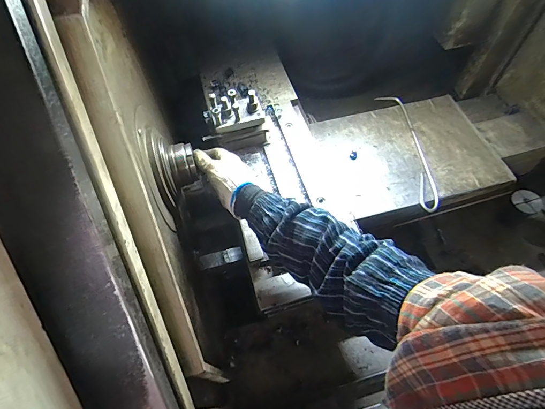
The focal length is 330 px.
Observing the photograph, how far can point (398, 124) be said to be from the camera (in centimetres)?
85.3

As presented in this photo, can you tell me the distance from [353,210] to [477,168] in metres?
0.328

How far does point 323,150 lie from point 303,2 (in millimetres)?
597

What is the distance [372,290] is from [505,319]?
14.0 centimetres

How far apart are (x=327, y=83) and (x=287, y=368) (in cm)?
96.1

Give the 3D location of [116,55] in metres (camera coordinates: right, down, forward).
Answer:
(-0.244, -0.233, 0.520)

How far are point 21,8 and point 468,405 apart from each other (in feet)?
1.257

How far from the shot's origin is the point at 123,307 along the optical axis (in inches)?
10.51

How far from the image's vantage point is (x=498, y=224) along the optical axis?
91.1cm

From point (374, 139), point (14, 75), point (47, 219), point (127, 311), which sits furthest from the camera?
point (374, 139)

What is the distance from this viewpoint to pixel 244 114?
0.648 meters

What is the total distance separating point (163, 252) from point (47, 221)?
0.138 metres

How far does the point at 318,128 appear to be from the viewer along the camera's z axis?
841mm

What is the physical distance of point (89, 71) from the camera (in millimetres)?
303

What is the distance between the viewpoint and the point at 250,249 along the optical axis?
575mm

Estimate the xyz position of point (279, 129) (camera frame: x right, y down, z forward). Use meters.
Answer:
(0.016, -0.166, 0.734)

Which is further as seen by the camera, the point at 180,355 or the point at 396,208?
the point at 396,208

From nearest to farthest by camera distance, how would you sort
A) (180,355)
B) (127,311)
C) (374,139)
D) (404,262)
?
(127,311) → (404,262) → (180,355) → (374,139)

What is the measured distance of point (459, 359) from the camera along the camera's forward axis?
0.707ft

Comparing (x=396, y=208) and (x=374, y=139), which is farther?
(x=374, y=139)

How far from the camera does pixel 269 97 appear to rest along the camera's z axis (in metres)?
0.784

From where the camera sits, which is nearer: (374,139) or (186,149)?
(186,149)

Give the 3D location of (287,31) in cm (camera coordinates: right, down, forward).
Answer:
(5.1, -60.3, 115.6)
